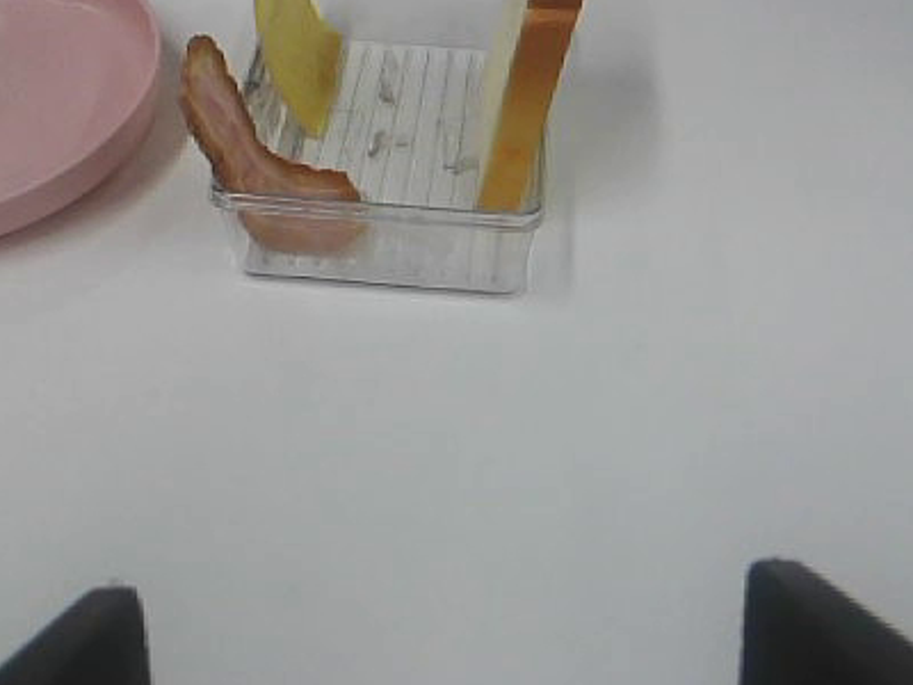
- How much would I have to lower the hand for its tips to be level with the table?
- The tips are 0.234 m up.
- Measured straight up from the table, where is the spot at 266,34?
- It's 0.053 m up.
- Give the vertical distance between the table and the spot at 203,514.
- Its height is 0.000 m.
